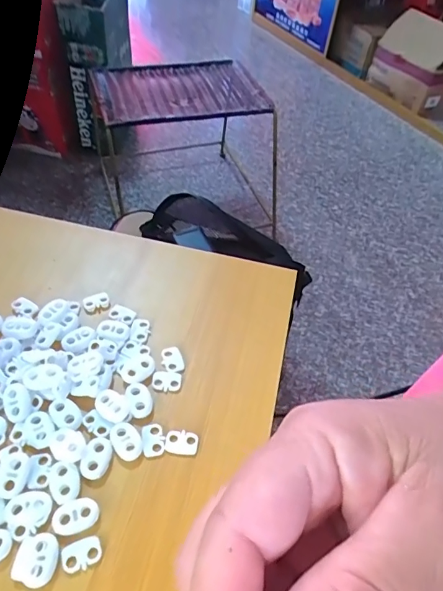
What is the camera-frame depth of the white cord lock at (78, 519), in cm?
22.6
